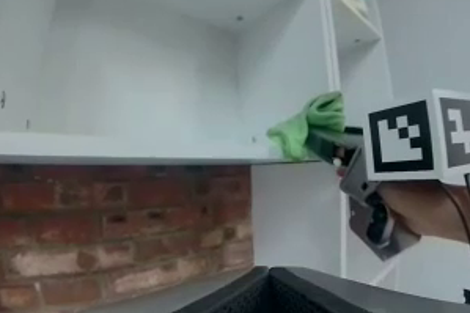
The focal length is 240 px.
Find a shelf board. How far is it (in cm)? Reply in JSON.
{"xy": [356, 30], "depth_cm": 53.5}
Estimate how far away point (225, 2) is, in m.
0.43
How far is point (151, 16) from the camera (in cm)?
40.9
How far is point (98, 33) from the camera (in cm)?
34.4
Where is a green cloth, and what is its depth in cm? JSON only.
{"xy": [324, 112], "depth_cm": 28.3}
